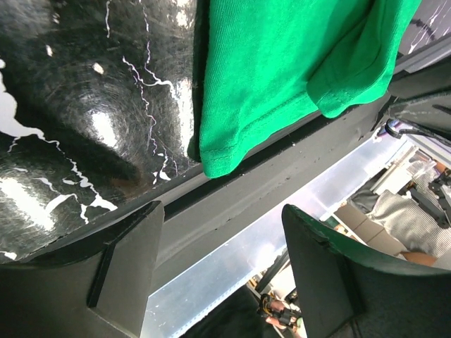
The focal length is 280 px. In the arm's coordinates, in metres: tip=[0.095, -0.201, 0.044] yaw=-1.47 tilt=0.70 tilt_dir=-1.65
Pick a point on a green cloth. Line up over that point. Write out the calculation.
Green cloth: at (287, 59)
Going straight down, the gripper lands at: (185, 165)
Error right in the image ≈ 0.069 m
Error up in the image ≈ 0.045 m
Image right, in the arm's axes = (cos(yaw), sin(yaw)) = (cos(-1.47), sin(-1.47)) = (0.101, -0.995)
Image up, in the arm's axes = (-sin(yaw), cos(yaw)) = (0.995, 0.101)
Move = error right × image right + error up × image up = 0.069 × (0.101, -0.995) + 0.045 × (0.995, 0.101) = (0.052, -0.064) m
Goal = tip + move = (0.095, -0.201) + (0.052, -0.064) = (0.147, -0.265) m
Length of the move = √(0.052² + (-0.064)²) = 0.082 m
Lined up before moving (within 0.02 m)? 0.082 ≥ 0.02, so no
